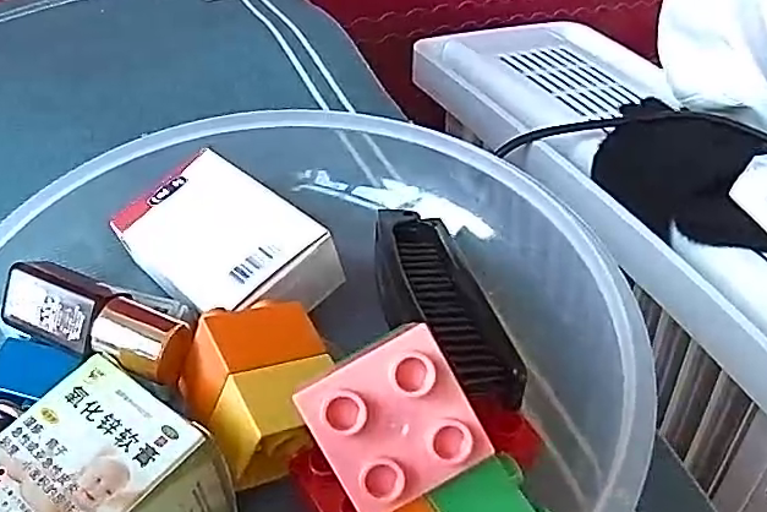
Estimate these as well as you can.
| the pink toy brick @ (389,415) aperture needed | 3.1 centimeters |
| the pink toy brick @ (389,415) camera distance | 15.4 centimeters |
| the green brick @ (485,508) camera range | 16.1 centimeters |
